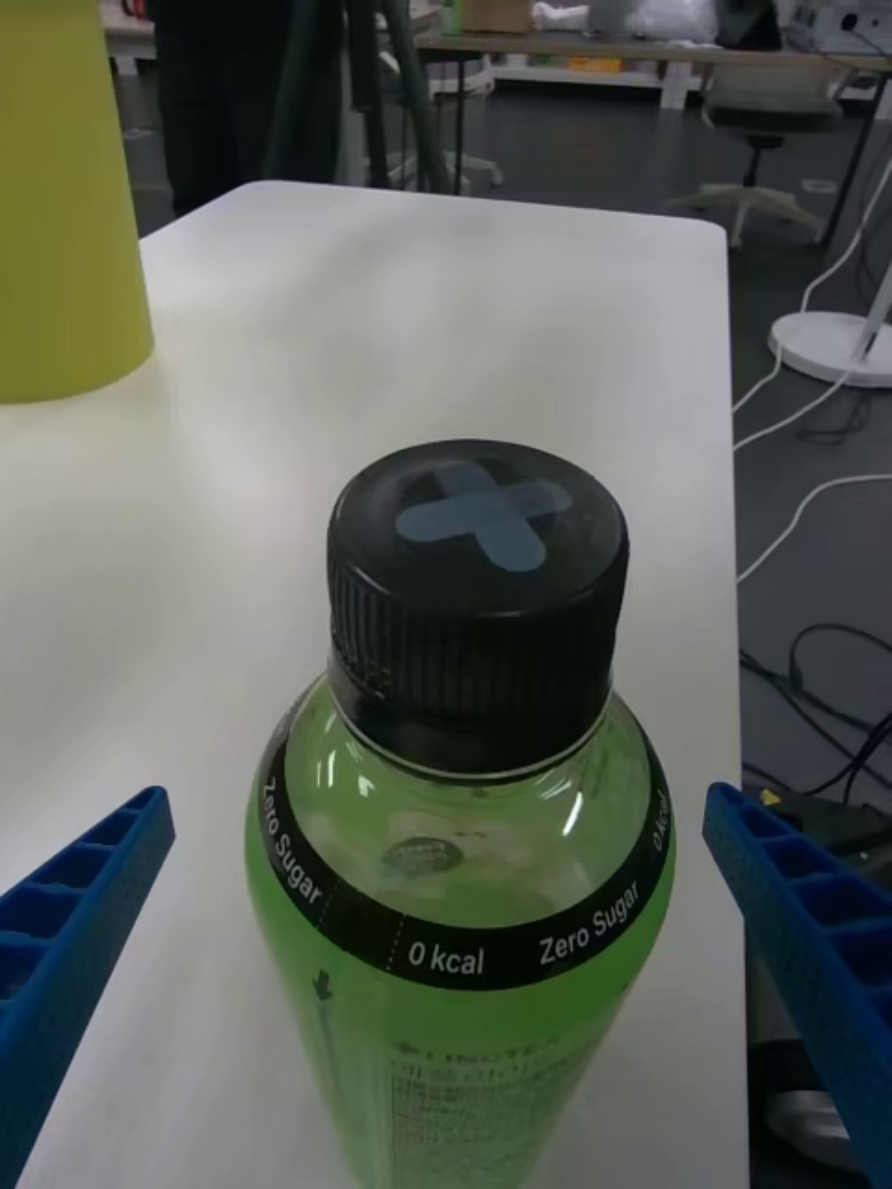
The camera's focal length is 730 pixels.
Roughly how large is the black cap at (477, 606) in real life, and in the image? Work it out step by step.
True size ≈ 3.6 cm
Opposite edges: (477, 441), (477, 773)
Size in pixels = 773 - 441 = 332 px
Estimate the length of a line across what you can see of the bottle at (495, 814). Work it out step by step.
True size ≈ 5.7 cm
Opposite edges: (248, 814), (669, 814)
Size in pixels = 669 - 248 = 421 px
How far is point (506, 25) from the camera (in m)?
2.445
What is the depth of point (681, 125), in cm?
482.9
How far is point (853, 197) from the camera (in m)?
3.483
